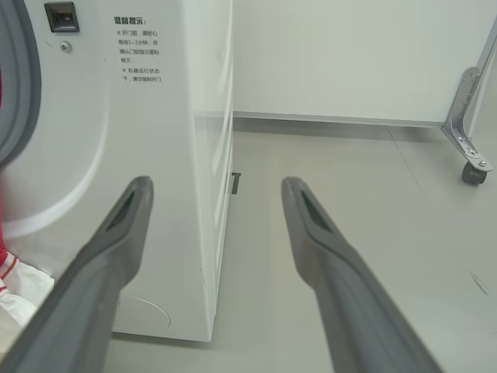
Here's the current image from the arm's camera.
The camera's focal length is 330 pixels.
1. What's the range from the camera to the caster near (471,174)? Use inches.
About 29.3 in
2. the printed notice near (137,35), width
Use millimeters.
About 31 mm
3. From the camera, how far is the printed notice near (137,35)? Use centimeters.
About 22.0 cm
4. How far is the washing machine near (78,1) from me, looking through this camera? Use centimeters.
About 22.4 cm
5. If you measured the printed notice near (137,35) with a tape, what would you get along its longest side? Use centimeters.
About 4.4 cm
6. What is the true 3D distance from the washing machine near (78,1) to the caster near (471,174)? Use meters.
About 0.884 m
